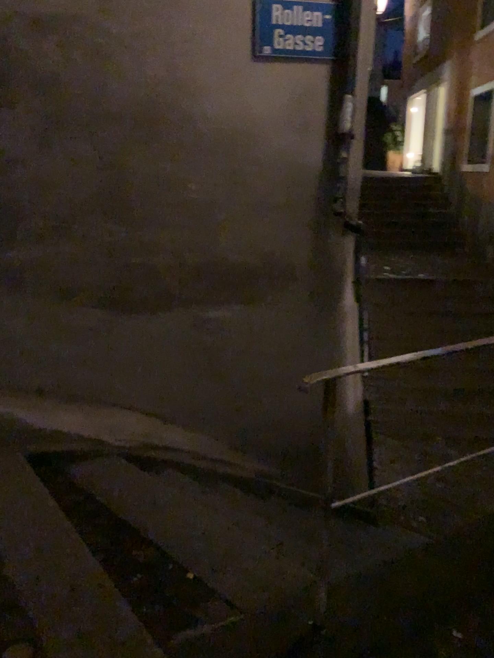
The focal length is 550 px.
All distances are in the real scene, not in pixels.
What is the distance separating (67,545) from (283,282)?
206 centimetres

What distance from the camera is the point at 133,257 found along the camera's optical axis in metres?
3.26

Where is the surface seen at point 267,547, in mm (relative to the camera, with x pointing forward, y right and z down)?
(2246, 89, 927)

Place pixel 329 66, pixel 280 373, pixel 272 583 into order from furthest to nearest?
pixel 280 373
pixel 329 66
pixel 272 583

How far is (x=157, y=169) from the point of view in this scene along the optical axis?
3.14 meters

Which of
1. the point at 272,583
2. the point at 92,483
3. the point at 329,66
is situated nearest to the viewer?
the point at 272,583

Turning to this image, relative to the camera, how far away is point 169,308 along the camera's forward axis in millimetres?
3404

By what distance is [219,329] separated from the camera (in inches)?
138

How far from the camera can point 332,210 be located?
3420 mm

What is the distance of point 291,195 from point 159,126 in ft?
2.86

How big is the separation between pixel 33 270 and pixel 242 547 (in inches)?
77.6

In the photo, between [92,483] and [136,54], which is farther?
[136,54]

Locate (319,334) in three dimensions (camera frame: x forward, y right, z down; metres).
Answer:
(3.66, 0.49, 0.08)

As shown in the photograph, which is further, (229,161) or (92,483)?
(229,161)

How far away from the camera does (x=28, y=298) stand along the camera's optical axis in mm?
3221

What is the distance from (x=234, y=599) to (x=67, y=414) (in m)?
1.73

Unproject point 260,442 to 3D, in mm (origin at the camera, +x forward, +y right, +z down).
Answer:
(3793, 96, 835)

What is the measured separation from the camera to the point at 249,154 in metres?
3.23

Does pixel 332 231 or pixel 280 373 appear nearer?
pixel 332 231

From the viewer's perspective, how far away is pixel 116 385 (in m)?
3.47

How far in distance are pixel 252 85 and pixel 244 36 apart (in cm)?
25

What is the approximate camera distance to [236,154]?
10.5 ft

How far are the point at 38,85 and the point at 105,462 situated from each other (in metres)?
2.03
